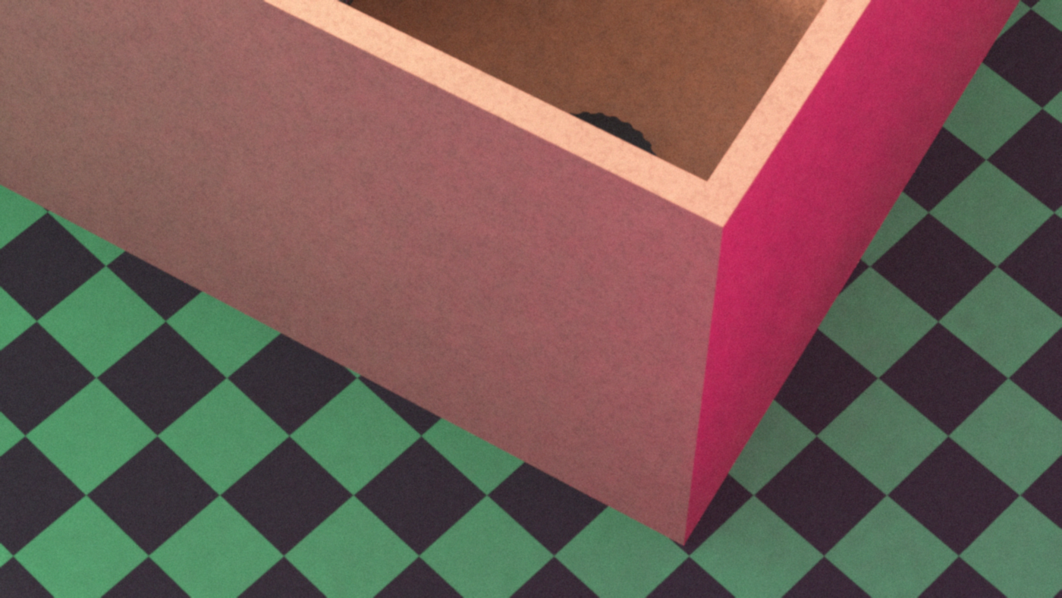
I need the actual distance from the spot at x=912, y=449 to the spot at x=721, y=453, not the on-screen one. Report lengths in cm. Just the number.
6.3
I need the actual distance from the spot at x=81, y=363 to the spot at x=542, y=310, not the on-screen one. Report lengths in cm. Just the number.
16.5
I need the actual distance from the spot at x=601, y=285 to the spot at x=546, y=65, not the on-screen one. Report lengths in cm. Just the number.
18.6
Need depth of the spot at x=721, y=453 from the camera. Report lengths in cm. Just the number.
77.2
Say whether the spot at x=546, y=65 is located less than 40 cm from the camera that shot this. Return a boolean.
false
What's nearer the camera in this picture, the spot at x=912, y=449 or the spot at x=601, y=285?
spot at x=601, y=285
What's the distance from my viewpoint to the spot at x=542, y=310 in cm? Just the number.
71.7
